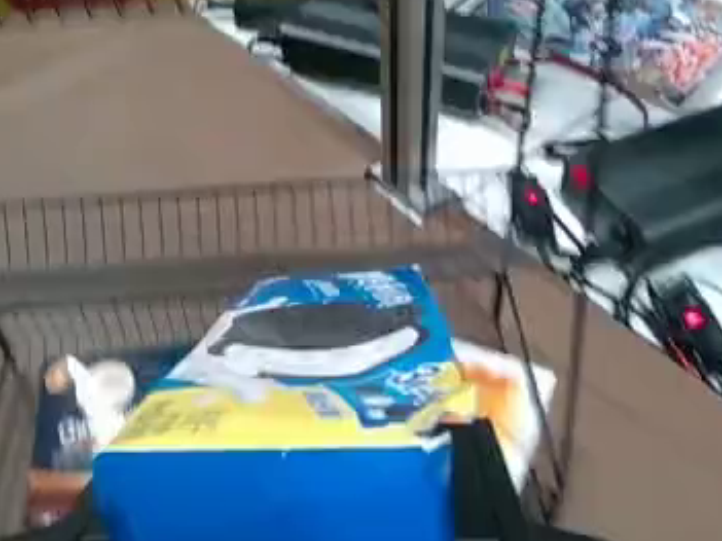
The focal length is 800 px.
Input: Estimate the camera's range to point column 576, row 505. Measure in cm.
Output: approx. 55.8cm
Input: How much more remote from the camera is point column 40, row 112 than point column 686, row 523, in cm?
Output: approx. 32.4cm
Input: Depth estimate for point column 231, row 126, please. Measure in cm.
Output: approx. 84.7cm
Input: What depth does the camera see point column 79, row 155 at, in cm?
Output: approx. 82.0cm
